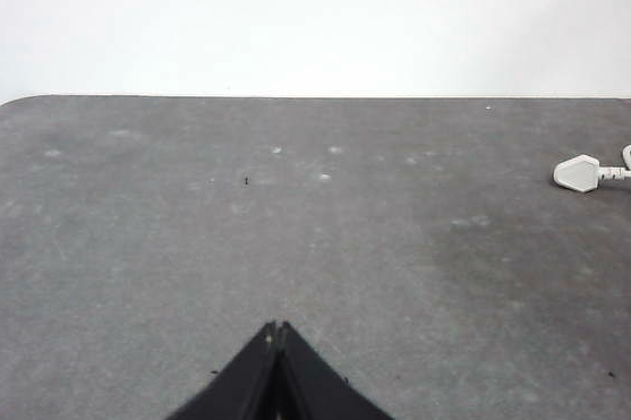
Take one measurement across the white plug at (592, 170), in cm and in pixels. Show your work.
Real size ≈ 3.0 cm
Edge pixels: (590, 156), (596, 188)
Apparent size = √((596 - 590)² + (188 - 156)²) = 33 px
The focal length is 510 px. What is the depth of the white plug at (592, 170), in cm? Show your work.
Distance = focal length · real size / apparent size = 510 · 3.0 / 33 = 46.4 cm
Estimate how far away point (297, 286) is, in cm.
34.4
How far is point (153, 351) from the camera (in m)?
0.29
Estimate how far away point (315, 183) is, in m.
0.48
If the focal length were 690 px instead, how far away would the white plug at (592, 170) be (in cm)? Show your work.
Distance = focal length · real size / apparent size = 690 · 3.0 / 33 = 62.7 cm
